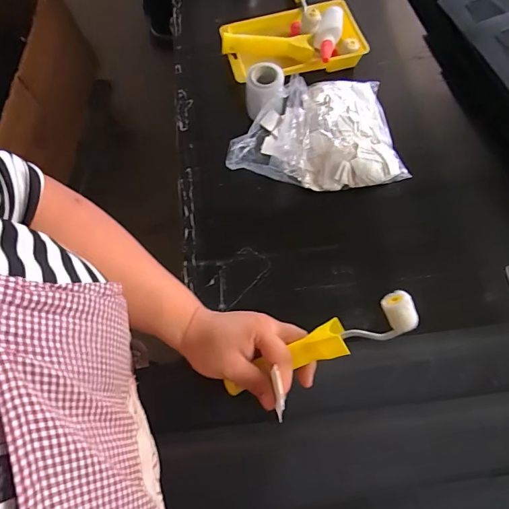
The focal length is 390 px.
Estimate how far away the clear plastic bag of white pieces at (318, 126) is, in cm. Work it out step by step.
Endpoints: (225, 161), (411, 175)
True size ≈ 25.4 cm
Apparent size = √((411 − 225)² + (175 − 161)²) = 187 px
Depth = focal length × true size / apparent size = 390 × 25.4 / 187 = 53.0 cm
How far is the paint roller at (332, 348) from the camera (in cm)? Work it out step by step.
Endpoints: (223, 382), (415, 306)
True size ≈ 20.6 cm
Apparent size = √((415 − 223)² + (382 − 306)²) = 206 px
Depth = focal length × true size / apparent size = 390 × 20.6 / 206 = 39.0 cm
